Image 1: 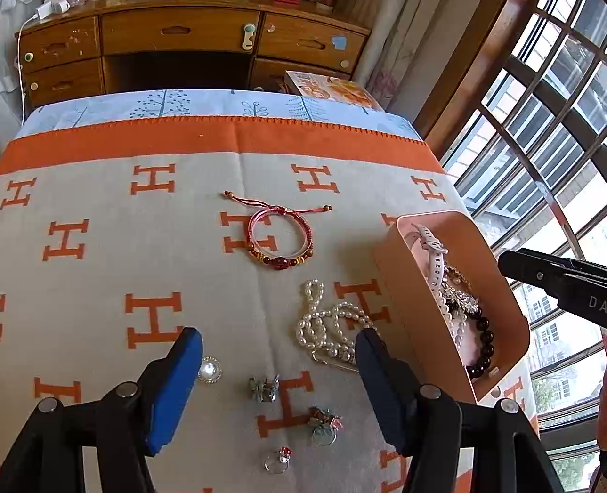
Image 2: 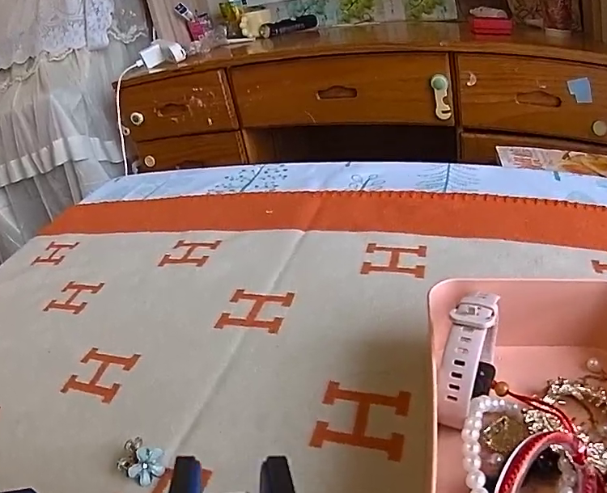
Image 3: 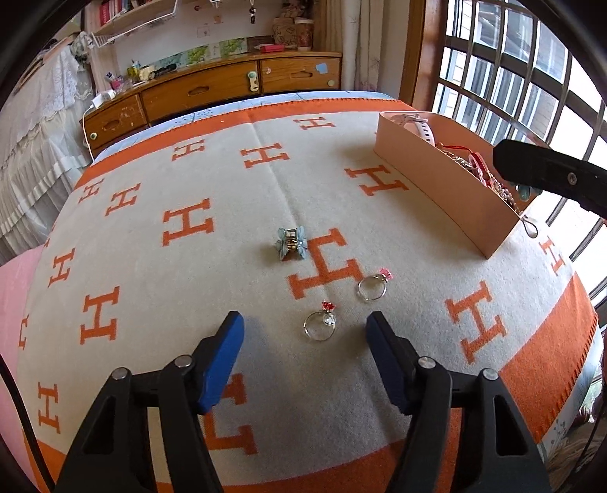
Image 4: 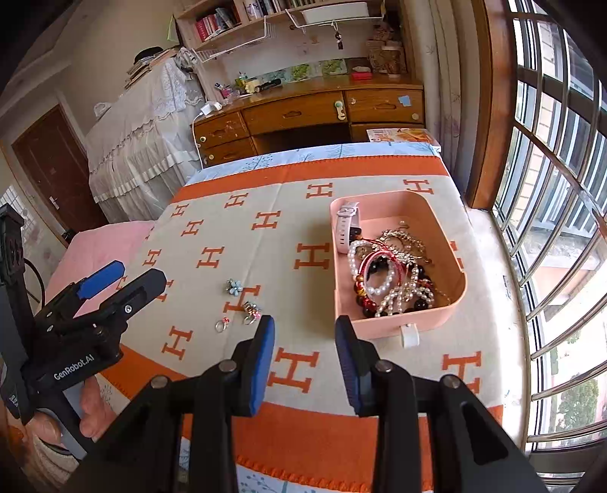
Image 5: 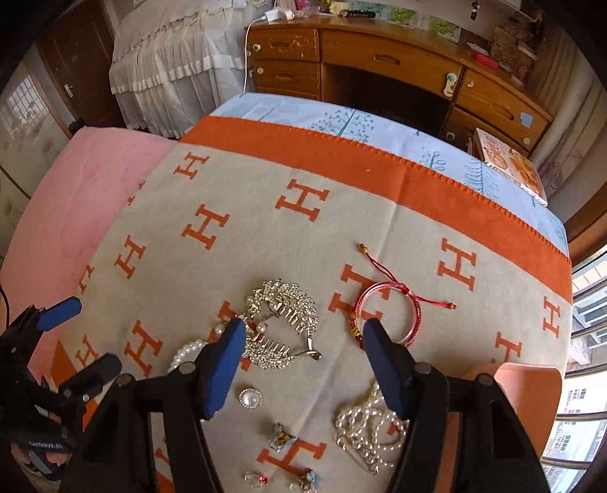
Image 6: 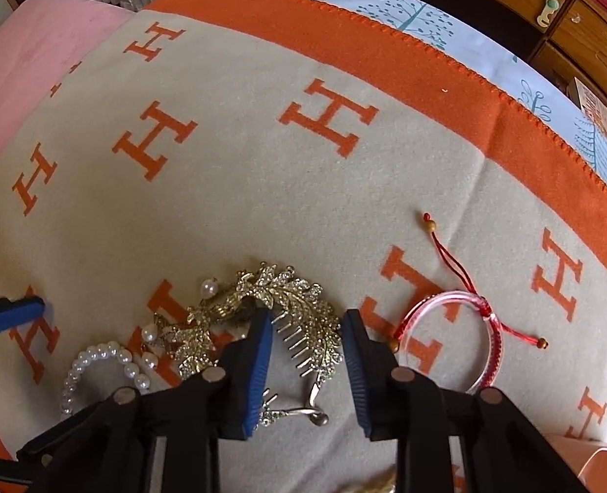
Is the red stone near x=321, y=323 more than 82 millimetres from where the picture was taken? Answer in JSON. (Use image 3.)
{"value": true}

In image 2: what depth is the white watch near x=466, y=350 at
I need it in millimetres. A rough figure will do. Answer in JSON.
{"value_mm": 195}

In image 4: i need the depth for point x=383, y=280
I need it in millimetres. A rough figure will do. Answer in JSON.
{"value_mm": 254}

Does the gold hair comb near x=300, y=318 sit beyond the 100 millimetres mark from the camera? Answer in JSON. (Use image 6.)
{"value": true}

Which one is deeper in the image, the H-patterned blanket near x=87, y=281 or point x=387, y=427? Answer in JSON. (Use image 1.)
{"value": "H-patterned blanket near x=87, y=281"}

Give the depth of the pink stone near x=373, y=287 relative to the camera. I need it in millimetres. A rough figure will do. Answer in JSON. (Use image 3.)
{"value_mm": 136}

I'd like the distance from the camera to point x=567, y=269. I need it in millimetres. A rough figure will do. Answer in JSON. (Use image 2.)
{"value_mm": 318}

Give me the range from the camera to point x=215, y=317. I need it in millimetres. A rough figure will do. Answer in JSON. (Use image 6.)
{"value_mm": 127}

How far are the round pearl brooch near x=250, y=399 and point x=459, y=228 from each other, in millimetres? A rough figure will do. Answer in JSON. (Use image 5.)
{"value_mm": 260}

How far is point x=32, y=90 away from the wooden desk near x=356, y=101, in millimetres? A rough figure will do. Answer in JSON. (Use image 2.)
{"value_mm": 893}

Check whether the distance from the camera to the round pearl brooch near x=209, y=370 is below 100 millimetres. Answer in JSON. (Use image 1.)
{"value": false}

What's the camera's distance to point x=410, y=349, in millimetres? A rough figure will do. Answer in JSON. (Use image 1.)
{"value_mm": 235}

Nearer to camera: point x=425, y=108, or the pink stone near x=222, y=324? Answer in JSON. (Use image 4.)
{"value": "pink stone near x=222, y=324"}

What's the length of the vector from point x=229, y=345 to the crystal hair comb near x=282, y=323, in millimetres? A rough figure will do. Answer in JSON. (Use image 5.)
{"value_mm": 97}

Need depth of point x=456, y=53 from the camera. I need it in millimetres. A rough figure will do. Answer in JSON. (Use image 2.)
{"value_mm": 875}

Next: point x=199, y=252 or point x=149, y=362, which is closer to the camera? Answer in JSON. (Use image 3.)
{"value": "point x=149, y=362"}

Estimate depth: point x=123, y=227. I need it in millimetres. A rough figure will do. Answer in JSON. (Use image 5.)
{"value_mm": 242}

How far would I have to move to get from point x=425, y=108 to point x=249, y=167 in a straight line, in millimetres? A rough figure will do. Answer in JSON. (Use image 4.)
{"value_mm": 767}

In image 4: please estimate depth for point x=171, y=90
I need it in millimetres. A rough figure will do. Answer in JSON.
{"value_mm": 906}

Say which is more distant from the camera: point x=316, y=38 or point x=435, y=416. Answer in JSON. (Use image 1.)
{"value": "point x=316, y=38"}

